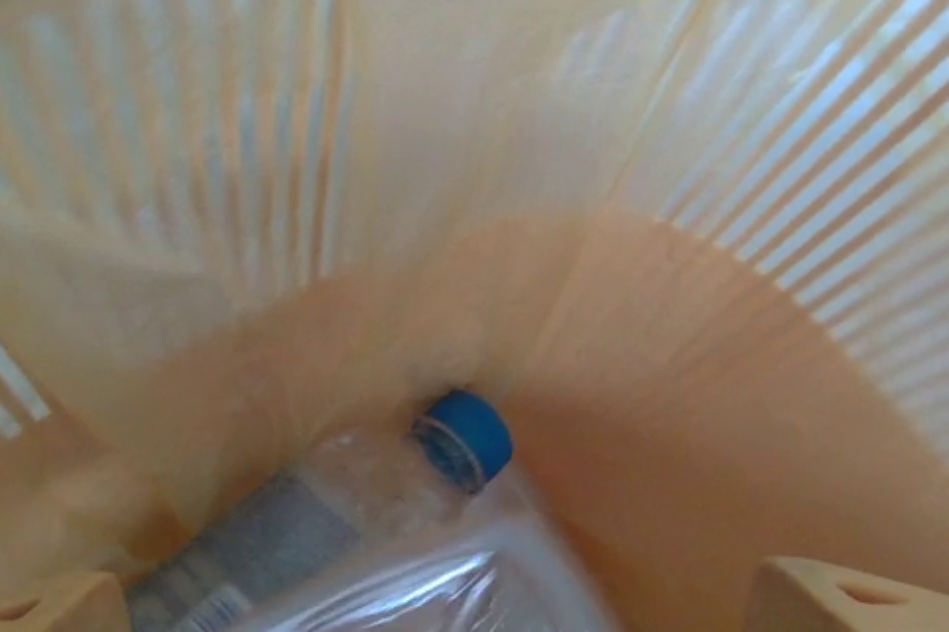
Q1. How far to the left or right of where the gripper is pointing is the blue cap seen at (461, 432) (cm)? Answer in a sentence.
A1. To line the gripper up with the blue cap seen at (461, 432), it needs to move 1.0 cm right.

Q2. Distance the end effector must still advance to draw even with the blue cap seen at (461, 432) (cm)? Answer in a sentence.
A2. For the fingertips to be even with the blue cap seen at (461, 432), the arm must advance 14.1 cm.

